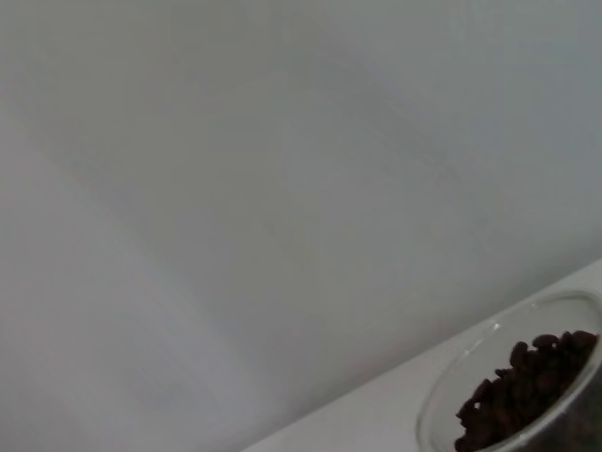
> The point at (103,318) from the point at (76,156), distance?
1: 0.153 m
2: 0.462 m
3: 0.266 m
1: 0.153 m
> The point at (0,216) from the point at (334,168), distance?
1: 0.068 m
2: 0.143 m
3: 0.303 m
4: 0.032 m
3: 0.303 m
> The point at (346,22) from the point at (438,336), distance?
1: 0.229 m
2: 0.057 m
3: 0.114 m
1: 0.229 m
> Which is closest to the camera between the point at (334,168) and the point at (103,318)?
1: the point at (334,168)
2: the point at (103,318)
1: the point at (334,168)
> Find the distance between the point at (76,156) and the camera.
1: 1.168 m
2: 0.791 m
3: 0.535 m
3: 0.535 m
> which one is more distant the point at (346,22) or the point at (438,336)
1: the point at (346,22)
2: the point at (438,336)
2: the point at (438,336)
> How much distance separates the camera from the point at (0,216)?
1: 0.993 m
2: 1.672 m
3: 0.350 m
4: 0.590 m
4: 0.590 m
